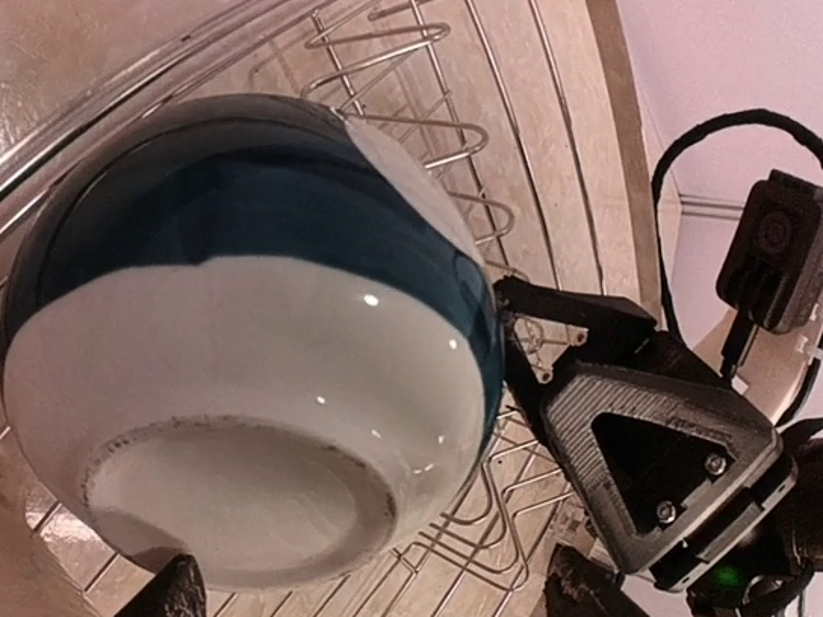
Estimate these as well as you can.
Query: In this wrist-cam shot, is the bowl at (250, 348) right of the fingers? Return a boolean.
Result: False
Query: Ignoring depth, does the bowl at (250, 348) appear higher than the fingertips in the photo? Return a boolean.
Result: True
